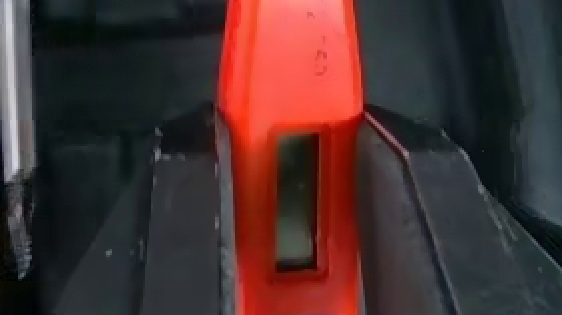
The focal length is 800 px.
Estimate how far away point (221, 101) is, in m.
0.096
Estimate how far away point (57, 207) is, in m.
0.132
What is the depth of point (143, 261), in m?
0.066
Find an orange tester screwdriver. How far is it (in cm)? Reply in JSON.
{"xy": [290, 59], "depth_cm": 9.2}
